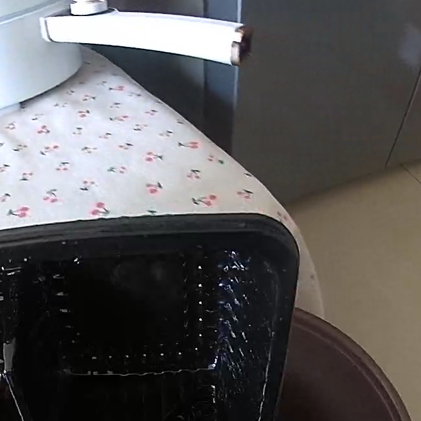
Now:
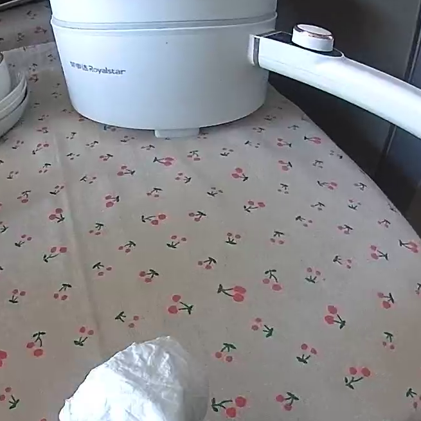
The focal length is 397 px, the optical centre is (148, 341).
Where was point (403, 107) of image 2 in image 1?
[161, 34]
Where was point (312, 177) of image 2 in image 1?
[105, 116]
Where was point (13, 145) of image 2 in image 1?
out of view
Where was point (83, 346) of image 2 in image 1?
out of view
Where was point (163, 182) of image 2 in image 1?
out of view
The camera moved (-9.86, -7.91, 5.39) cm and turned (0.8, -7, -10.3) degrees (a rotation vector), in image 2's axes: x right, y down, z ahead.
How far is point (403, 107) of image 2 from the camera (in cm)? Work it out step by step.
Same point in image 1: (161, 34)
Lens distortion: too large to triangulate
Depth ≈ 21.1 cm
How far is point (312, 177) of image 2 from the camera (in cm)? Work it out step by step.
Same point in image 1: (105, 116)
Lens distortion: too large to triangulate
Depth ≈ 29.6 cm
